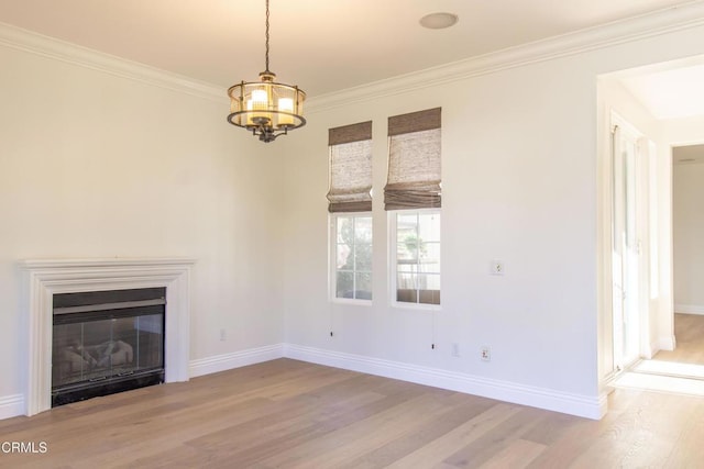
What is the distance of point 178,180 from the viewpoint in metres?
4.82

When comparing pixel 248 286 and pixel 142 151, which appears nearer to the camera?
pixel 142 151

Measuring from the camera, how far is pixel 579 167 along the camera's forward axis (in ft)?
12.5

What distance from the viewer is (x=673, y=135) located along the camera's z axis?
5980 millimetres

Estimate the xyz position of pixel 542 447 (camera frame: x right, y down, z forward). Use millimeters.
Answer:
(1201, 1343, 3170)

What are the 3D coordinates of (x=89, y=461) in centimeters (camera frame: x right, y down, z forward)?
(-153, 133, 294)

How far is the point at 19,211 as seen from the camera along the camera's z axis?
3814 millimetres

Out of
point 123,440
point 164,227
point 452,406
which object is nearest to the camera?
point 123,440

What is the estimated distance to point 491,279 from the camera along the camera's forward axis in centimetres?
424

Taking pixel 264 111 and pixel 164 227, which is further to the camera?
pixel 164 227

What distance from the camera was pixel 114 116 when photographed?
4.38 metres

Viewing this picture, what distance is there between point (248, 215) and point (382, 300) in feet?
5.65

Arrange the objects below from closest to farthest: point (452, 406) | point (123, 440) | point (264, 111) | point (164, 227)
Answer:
point (264, 111) < point (123, 440) < point (452, 406) < point (164, 227)

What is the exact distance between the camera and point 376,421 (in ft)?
12.0

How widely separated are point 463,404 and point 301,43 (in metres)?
3.14

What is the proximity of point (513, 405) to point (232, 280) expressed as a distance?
296 centimetres

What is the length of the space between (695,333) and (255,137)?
667cm

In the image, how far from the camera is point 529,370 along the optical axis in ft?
13.2

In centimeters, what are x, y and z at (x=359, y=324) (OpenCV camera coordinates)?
(7, 92, 515)

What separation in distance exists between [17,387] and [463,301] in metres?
3.59

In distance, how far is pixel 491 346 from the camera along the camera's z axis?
423cm

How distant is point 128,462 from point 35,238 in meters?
1.98

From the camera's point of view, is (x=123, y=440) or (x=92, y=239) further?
(x=92, y=239)
